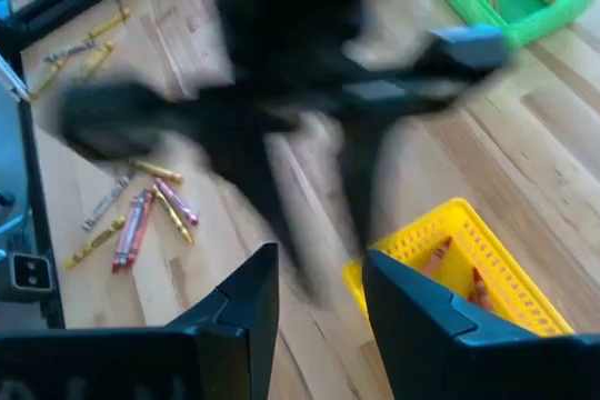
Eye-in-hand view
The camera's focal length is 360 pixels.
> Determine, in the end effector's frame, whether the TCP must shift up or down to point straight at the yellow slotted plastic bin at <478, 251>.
Down
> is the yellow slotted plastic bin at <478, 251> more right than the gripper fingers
Yes
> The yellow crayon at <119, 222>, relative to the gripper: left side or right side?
Left
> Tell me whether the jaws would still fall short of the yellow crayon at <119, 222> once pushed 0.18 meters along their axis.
Yes
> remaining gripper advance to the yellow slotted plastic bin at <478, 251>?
6.5 inches
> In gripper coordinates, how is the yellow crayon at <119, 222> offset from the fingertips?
Left 8.7 inches, down 4.7 inches, forward 11.5 inches
